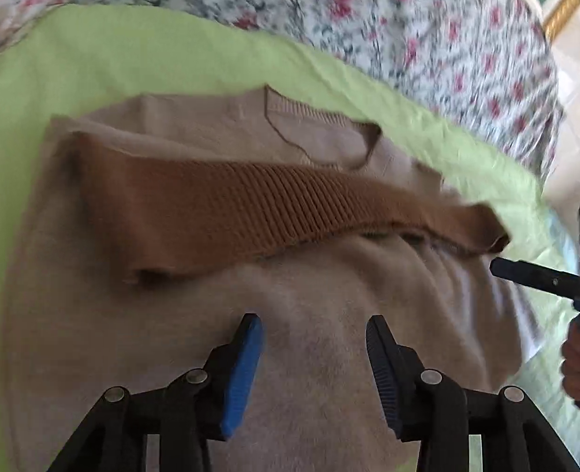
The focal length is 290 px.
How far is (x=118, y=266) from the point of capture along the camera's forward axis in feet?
0.378

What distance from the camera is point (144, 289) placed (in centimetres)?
12.0

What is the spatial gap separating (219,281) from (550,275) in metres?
0.231

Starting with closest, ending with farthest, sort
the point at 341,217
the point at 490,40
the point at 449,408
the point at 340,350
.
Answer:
the point at 449,408 < the point at 340,350 < the point at 341,217 < the point at 490,40

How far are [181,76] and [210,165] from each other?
0.160 metres

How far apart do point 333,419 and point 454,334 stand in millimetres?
111

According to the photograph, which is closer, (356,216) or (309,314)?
(309,314)

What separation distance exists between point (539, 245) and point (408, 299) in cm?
57.9

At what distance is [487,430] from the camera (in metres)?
0.054

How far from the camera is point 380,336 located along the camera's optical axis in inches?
3.85

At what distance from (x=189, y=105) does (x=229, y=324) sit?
0.175 m

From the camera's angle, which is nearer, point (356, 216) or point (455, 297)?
point (356, 216)

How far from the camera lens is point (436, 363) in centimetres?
16.3

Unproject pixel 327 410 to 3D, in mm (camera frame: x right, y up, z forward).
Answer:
(18, -87, 125)

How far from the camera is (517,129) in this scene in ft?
1.776

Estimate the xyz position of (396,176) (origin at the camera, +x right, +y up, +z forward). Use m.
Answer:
(0.123, 0.070, 0.317)

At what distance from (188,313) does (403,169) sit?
0.996 feet

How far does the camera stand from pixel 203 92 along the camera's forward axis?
0.798ft

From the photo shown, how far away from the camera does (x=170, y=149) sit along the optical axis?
16.5 cm

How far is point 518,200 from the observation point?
539mm

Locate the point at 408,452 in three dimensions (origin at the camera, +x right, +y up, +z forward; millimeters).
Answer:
(67, -126, 122)

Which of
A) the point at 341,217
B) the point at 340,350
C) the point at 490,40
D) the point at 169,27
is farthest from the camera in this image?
the point at 490,40
